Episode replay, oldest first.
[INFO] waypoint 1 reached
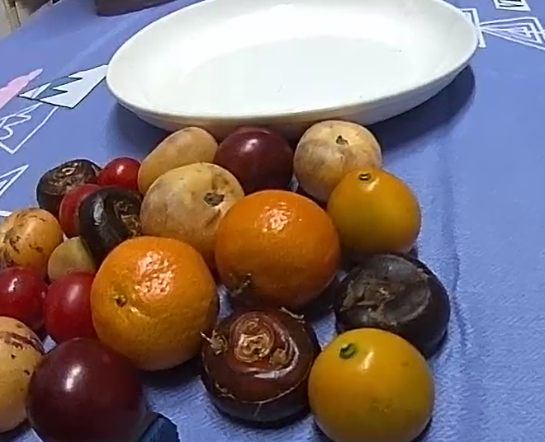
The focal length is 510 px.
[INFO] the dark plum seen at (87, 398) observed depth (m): 0.142
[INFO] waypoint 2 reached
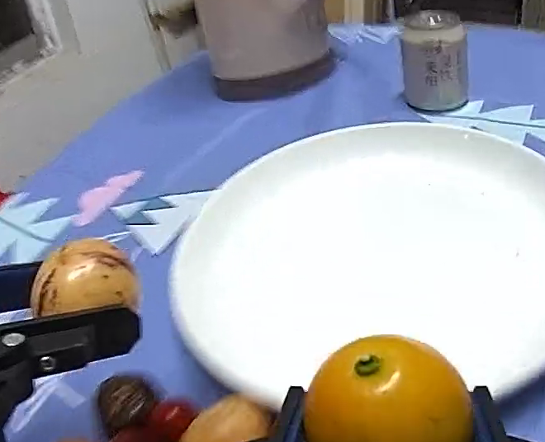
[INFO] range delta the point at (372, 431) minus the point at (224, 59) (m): -0.502
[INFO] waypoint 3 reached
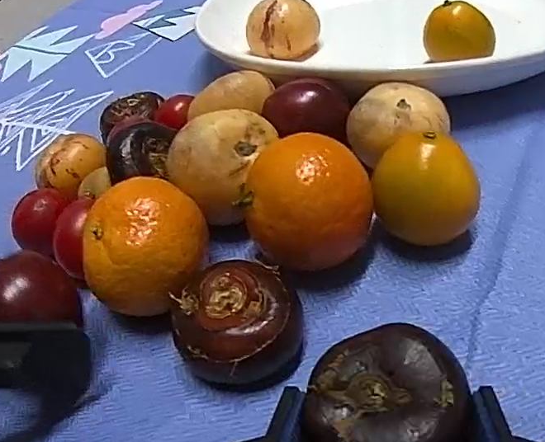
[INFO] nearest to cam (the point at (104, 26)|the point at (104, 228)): point at (104, 228)
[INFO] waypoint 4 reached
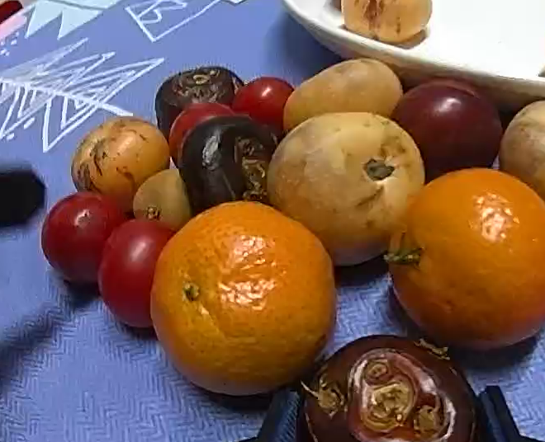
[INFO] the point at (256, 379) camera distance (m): 0.111
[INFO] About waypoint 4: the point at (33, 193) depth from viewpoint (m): 0.133
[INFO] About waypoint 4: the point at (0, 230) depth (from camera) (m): 0.128
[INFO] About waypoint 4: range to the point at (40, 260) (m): 0.188
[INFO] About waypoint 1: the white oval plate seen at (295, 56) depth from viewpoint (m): 0.375
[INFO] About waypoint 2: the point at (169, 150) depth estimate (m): 0.540
